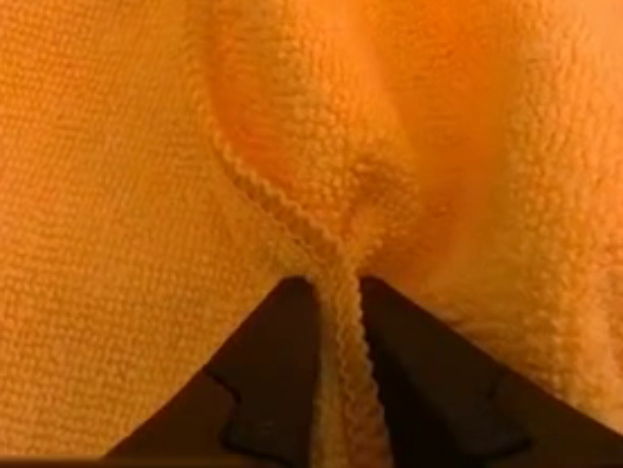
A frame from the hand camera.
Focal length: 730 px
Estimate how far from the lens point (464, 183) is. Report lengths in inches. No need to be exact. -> 4
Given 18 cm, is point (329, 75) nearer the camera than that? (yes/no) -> yes
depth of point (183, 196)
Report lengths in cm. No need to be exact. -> 12
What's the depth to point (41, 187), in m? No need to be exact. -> 0.12
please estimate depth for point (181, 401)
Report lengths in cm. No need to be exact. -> 7
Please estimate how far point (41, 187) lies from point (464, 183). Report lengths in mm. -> 70
